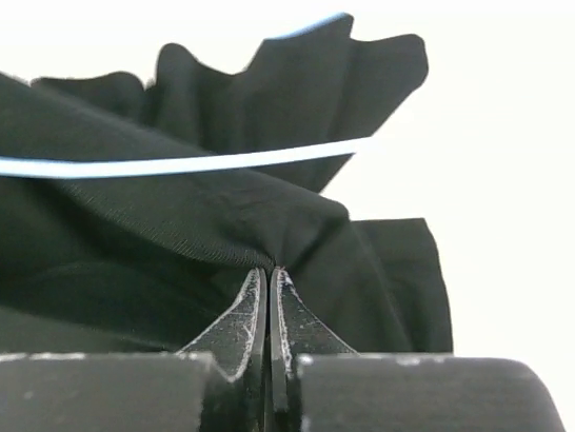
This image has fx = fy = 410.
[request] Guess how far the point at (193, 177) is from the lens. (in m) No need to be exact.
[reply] approximately 0.19 m
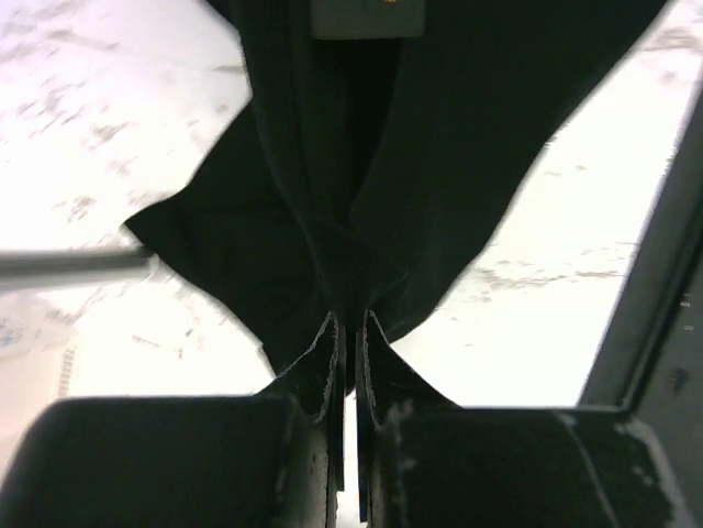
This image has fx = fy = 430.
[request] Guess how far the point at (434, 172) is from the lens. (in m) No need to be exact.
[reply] approximately 0.27 m
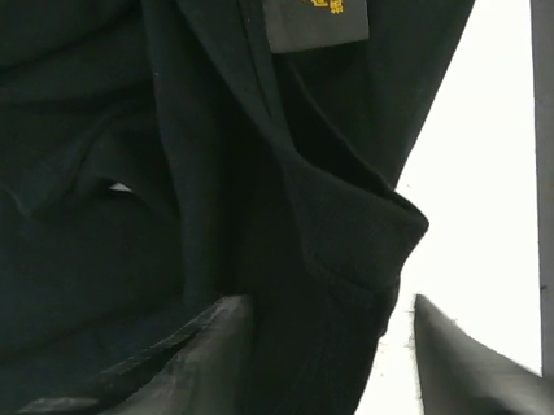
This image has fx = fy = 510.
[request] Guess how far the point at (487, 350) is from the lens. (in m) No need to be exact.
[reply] approximately 0.10 m
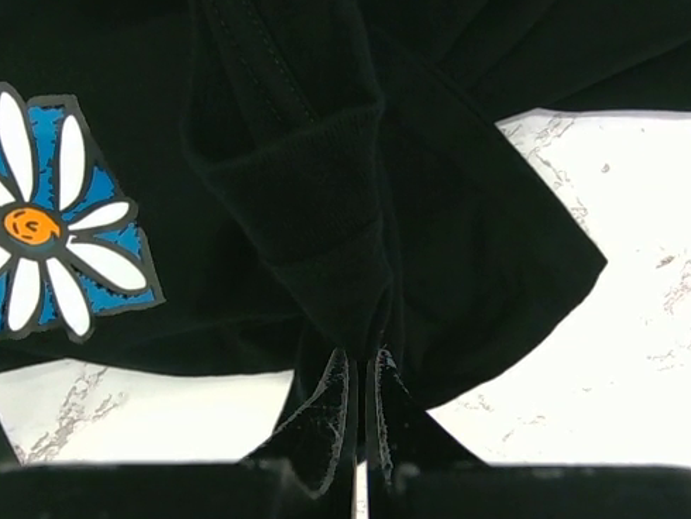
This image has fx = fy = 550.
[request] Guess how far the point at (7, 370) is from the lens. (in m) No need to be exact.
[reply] approximately 0.23 m
